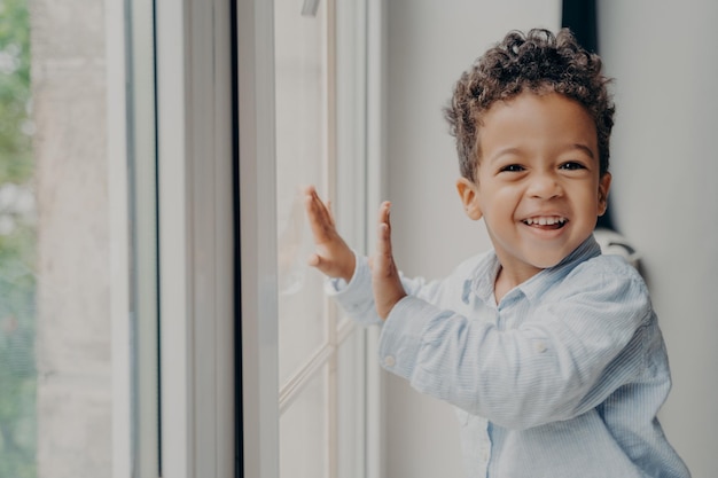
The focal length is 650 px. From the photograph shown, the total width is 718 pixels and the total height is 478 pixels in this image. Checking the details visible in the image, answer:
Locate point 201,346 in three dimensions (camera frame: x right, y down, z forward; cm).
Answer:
(-15, 10, 61)

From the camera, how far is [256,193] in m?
0.64

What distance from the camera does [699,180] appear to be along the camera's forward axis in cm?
123

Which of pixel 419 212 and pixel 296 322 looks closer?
pixel 296 322

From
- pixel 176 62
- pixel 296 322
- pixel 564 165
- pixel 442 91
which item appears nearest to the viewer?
pixel 176 62

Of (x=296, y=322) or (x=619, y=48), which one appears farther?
(x=619, y=48)

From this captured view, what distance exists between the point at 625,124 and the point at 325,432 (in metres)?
1.00

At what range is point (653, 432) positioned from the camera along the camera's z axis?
0.80 metres

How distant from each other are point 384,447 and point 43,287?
1335 millimetres

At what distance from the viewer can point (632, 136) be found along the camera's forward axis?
1536mm

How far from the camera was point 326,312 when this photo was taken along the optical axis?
1.29 meters

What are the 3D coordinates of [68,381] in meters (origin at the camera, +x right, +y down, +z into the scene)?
(-0.22, 0.11, 0.50)

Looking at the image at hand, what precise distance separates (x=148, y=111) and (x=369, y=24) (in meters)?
1.01

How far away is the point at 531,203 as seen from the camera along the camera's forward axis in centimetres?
73

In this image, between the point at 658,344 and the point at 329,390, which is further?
the point at 329,390

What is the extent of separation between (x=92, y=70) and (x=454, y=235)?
1.16 m

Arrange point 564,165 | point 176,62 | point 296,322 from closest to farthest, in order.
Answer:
point 176,62, point 564,165, point 296,322

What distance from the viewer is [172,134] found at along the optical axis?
0.58m

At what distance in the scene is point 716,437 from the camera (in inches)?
46.1

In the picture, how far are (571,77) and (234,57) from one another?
1.25ft

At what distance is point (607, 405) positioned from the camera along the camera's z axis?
822 mm

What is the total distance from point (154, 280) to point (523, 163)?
418mm

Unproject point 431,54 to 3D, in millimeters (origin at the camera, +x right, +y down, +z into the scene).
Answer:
(174, -441, 1561)
